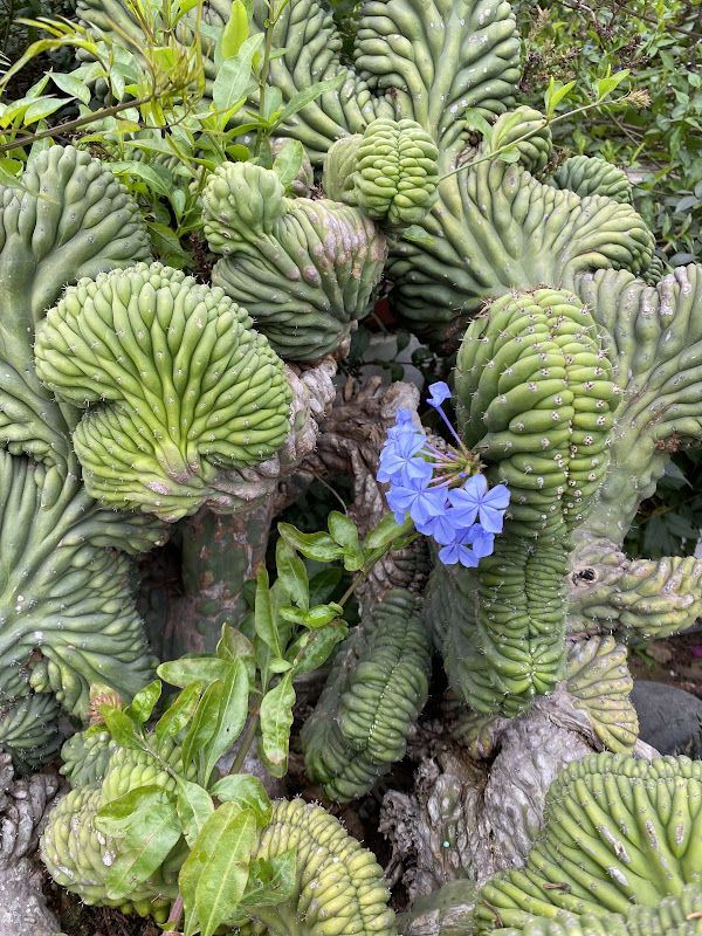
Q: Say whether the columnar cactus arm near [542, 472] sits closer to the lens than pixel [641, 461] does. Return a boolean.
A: true
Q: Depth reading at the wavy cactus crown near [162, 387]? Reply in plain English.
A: The distance between the lens and the wavy cactus crown near [162, 387] is 48.2 centimeters.
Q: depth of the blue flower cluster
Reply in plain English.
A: By my estimate, the blue flower cluster is 46.7 centimeters from the camera.
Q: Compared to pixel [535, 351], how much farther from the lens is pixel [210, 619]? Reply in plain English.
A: Along the optical axis, pixel [210, 619] is offset behind pixel [535, 351] by 16.0 centimeters.
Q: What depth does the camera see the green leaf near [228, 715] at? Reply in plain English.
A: Looking through the camera, the green leaf near [228, 715] is about 50.0 centimeters away.
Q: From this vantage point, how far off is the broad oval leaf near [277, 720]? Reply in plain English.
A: The distance from the camera to the broad oval leaf near [277, 720] is 51.4 centimeters.
